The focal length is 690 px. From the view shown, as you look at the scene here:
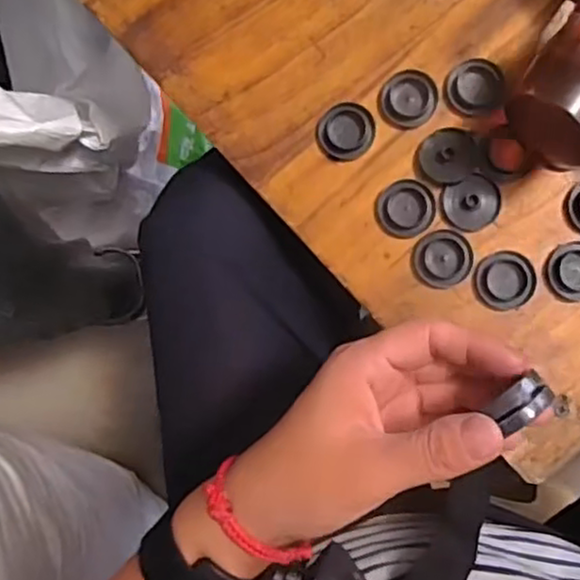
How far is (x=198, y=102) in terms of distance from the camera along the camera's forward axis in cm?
42.4

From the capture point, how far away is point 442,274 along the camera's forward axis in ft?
1.299

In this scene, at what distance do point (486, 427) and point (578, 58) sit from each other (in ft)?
0.594

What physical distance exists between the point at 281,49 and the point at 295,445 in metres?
0.248

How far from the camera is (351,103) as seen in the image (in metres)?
0.407

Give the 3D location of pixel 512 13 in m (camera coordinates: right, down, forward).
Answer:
(0.133, -0.165, 0.394)

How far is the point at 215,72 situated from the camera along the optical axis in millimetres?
423

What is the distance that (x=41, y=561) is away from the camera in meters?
0.697

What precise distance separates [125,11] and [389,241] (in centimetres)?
21.9

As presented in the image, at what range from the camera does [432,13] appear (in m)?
0.404

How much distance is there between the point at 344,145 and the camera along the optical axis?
15.97 inches

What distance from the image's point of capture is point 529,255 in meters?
0.388

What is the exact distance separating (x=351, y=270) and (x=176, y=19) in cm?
19.0

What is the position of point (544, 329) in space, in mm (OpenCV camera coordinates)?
(148, 22, 390)

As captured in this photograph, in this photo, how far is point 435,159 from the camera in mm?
394

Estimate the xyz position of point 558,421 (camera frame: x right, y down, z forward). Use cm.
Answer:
(15.5, 7.4, 38.7)
